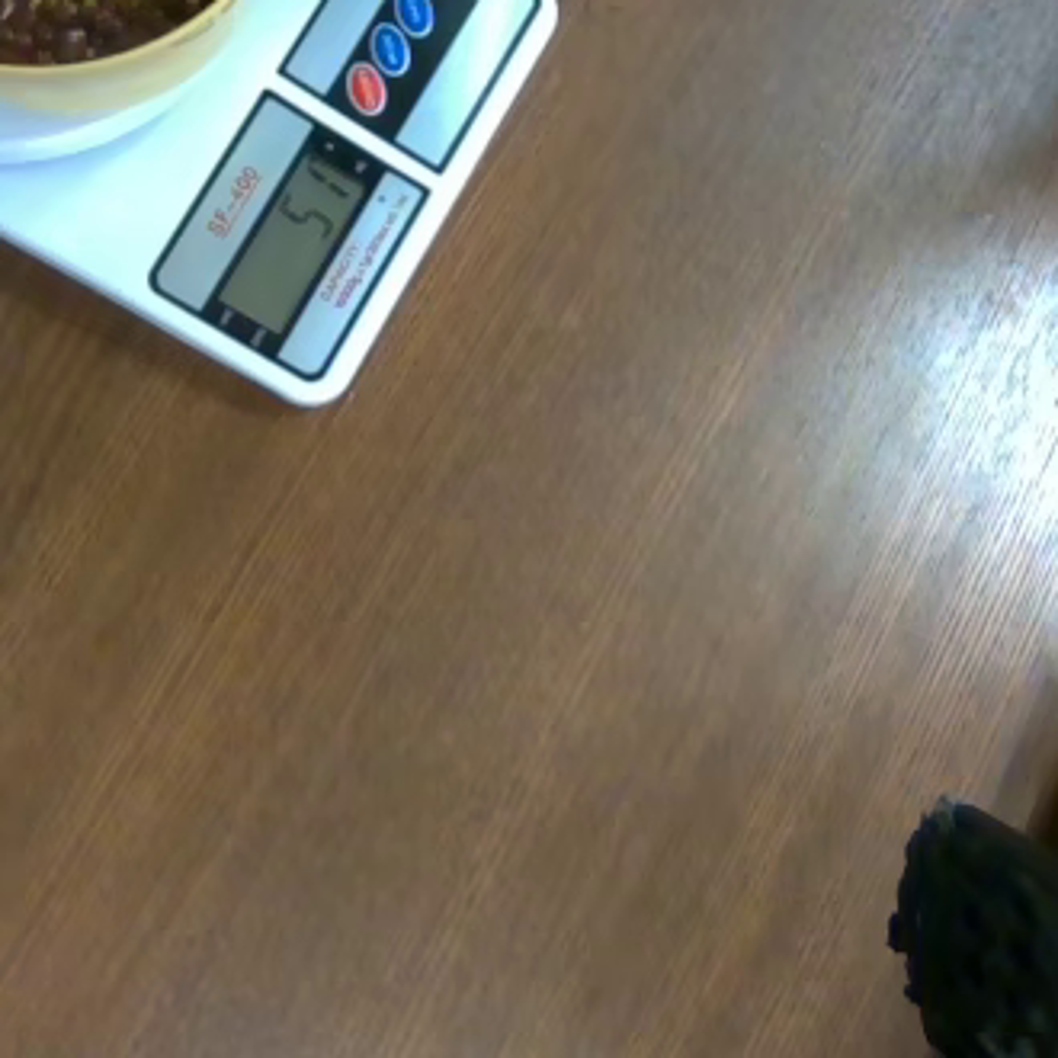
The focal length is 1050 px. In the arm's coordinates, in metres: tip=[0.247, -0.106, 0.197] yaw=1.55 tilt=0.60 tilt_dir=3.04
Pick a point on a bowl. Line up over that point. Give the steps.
Bowl: pixel (161, 62)
Going straight down, the gripper lands at: (390, 703)
Error right in the image ≈ -0.061 m
Error up in the image ≈ 0.162 m
Image right, in the arm's axes = (cos(yaw), sin(yaw)) = (cos(1.55), sin(1.55)) = (0.021, 1.000)
Image up, in the arm's axes = (-sin(yaw), cos(yaw)) = (-1.000, 0.021)
Move = error right * image right + error up * image up = -0.061 * (0.021, 1.000) + 0.162 * (-1.000, 0.021) = (-0.163, -0.058) m
Goal = tip + move = (0.247, -0.106) + (-0.163, -0.058) = (0.084, -0.164) m
Distance to move = sqrt((-0.163)^2 + (-0.058)^2) = 0.173 m
Lined up before the move (within 0.02 m)? 0.173 >= 0.02, so no
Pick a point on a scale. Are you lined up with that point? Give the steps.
Scale: pixel (238, 206)
Going straight down, the gripper lands at: (390, 703)
Error right in the image ≈ -0.046 m
Error up in the image ≈ 0.140 m
Image right, in the arm's axes = (cos(yaw), sin(yaw)) = (cos(1.55), sin(1.55)) = (0.021, 1.000)
Image up, in the arm's axes = (-sin(yaw), cos(yaw)) = (-1.000, 0.021)
Move = error right * image right + error up * image up = -0.046 * (0.021, 1.000) + 0.140 * (-1.000, 0.021) = (-0.141, -0.043) m
Goal = tip + move = (0.247, -0.106) + (-0.141, -0.043) = (0.106, -0.149) m
Distance to move = sqrt((-0.141)^2 + (-0.043)^2) = 0.147 m
Lined up (within 0.02 m)? 0.147 >= 0.02, so no
